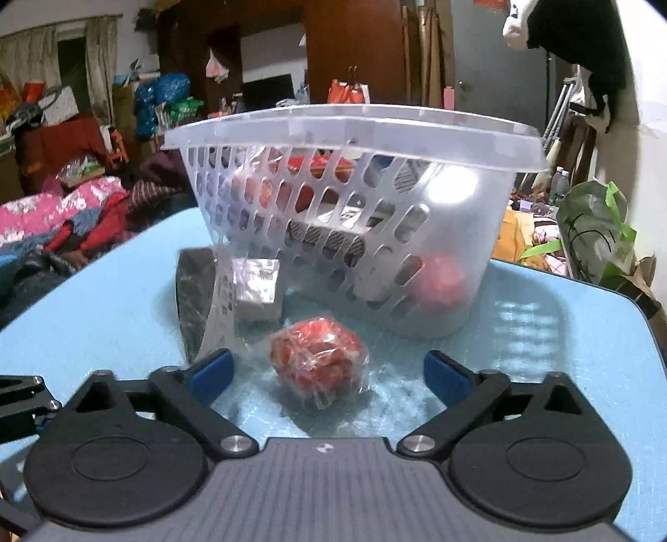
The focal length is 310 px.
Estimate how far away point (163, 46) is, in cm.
240.4
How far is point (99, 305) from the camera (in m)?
0.234
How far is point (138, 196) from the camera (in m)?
0.891
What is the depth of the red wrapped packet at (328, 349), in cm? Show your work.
Actual size ≈ 4.1 cm
Opposite edges: (281, 378), (355, 334)
Apparent size = √((355 − 281)² + (378 − 334)²) = 86 px
Distance from the camera = focal length × actual size ÷ apparent size = 310 × 4.1 ÷ 86 = 14.8 cm
